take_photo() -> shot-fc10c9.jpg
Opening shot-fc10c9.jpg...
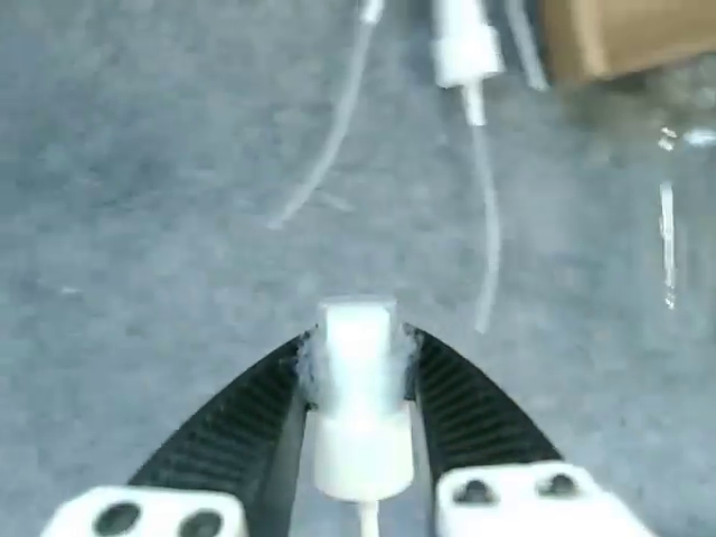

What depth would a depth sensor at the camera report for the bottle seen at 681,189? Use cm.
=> 21.1 centimetres
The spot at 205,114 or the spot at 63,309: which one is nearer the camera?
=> the spot at 205,114
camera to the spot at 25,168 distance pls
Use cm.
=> 22.9 centimetres
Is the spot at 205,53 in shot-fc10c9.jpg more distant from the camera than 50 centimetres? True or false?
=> false
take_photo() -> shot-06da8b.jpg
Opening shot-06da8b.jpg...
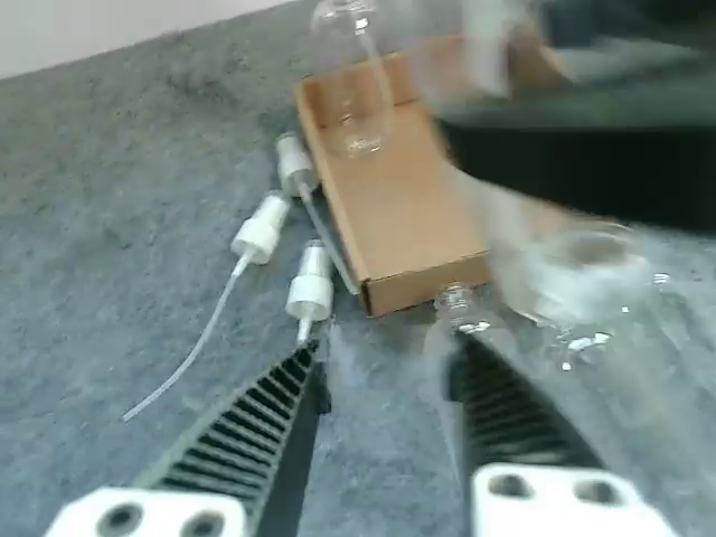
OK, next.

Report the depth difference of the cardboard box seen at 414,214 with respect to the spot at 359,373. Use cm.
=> 4.4 centimetres
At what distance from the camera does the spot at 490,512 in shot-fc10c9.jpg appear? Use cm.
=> 7.2 centimetres
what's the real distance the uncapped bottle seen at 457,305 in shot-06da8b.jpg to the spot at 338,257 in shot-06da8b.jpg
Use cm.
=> 7.4 centimetres
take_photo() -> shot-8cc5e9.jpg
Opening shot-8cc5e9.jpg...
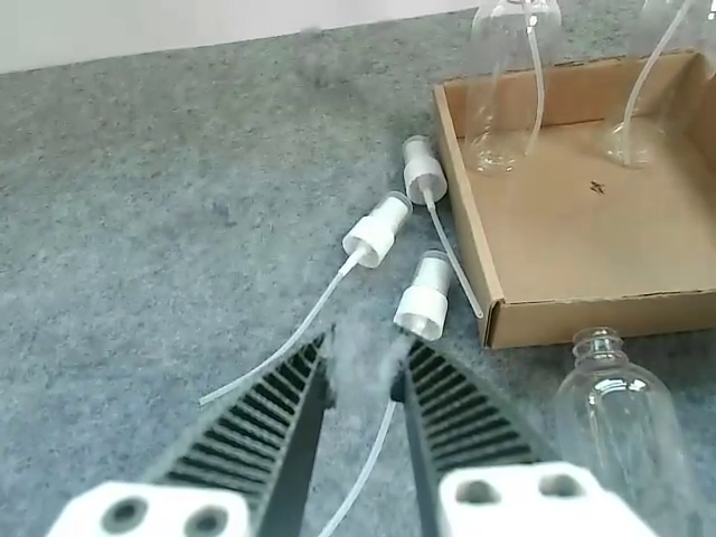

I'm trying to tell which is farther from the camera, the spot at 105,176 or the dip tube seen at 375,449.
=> the spot at 105,176
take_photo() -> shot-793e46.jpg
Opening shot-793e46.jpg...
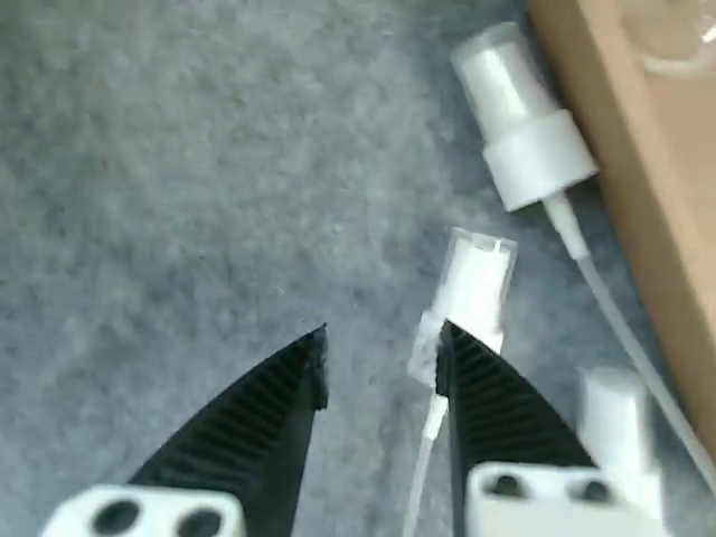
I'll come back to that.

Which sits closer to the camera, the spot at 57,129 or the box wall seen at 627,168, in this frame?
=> the box wall seen at 627,168
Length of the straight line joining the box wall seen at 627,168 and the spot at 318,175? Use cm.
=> 7.3 centimetres
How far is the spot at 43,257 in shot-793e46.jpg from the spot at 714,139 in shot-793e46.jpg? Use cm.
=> 18.4 centimetres
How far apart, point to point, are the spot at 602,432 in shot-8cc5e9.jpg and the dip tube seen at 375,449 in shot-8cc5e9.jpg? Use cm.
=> 9.5 centimetres
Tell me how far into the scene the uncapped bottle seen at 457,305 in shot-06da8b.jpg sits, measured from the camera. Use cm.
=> 24.9 centimetres
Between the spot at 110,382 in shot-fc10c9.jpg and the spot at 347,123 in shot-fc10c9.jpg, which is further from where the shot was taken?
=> the spot at 110,382 in shot-fc10c9.jpg
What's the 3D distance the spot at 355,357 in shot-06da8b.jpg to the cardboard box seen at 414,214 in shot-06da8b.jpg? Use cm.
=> 9.6 centimetres
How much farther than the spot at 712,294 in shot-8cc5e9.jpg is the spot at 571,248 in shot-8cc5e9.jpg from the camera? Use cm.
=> 6.1 centimetres
